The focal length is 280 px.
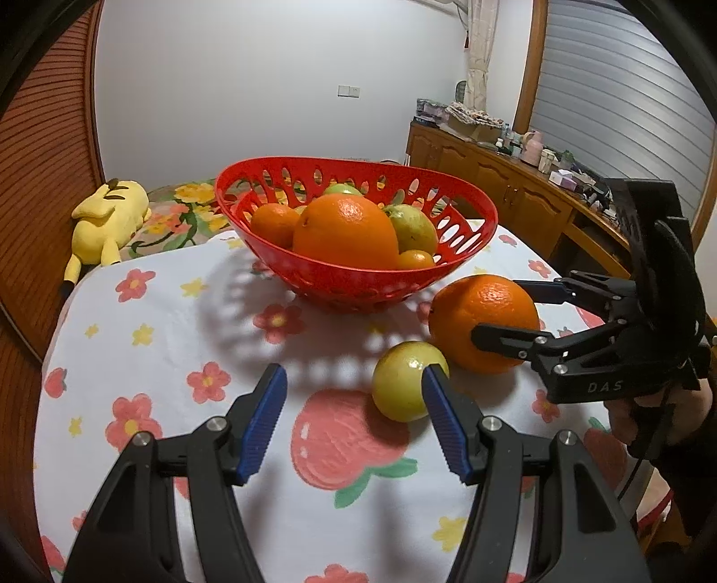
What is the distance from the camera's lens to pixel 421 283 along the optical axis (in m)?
0.17

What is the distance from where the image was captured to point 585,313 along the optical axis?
0.30 m

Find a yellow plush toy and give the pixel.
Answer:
[108, 220]

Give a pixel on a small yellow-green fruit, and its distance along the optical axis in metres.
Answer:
(401, 381), 0.153 metres

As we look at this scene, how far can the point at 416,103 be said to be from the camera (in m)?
1.85

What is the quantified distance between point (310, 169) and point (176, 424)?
0.30 metres

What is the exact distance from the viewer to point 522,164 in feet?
4.31

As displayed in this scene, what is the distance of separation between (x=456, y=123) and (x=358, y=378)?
1941mm

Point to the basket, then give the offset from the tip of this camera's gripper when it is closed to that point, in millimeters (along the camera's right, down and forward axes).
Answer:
(359,166), offset (4, -198, 185)

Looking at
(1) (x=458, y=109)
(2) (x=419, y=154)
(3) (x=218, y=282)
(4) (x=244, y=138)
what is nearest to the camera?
(3) (x=218, y=282)

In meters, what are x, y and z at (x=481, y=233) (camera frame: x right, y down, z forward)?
(0.105, -0.054, 0.211)

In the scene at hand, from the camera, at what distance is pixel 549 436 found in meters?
0.17

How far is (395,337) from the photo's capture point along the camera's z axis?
23.1 cm

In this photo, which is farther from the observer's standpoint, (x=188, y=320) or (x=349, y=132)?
(x=349, y=132)

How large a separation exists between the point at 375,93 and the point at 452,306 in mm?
2199

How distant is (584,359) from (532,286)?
112 mm

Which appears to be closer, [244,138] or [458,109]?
[458,109]

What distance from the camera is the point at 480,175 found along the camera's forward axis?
1.49 metres

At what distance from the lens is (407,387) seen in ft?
0.50

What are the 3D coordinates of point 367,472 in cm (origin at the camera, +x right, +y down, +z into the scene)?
(0.7, 10.8, 14.6)
